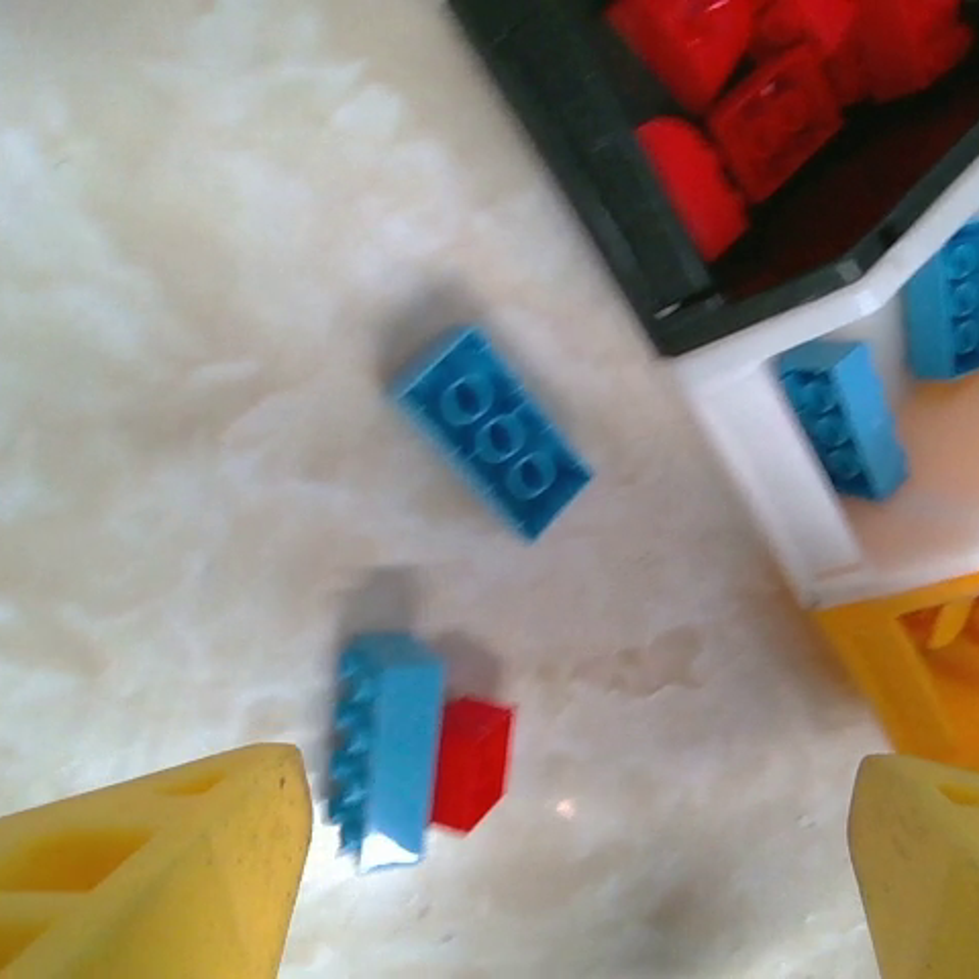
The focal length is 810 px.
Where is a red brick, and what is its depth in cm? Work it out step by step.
Location: (472, 761)
Edges: (464, 832), (481, 700)
Size in pixels = √((481 - 464)² + (832 - 700)²) = 133 px
Actual size ≈ 4.1 cm
Depth = focal length · actual size / size in pixels = 810 · 4.1 / 133 = 25.0 cm
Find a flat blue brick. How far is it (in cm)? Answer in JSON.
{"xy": [486, 429], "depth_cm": 24.0}
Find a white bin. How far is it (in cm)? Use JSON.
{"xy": [753, 439], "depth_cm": 27.1}
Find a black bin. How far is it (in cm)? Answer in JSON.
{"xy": [549, 102], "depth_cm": 22.0}
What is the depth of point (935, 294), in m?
0.329
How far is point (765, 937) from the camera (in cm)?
37.7
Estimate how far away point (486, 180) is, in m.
0.251
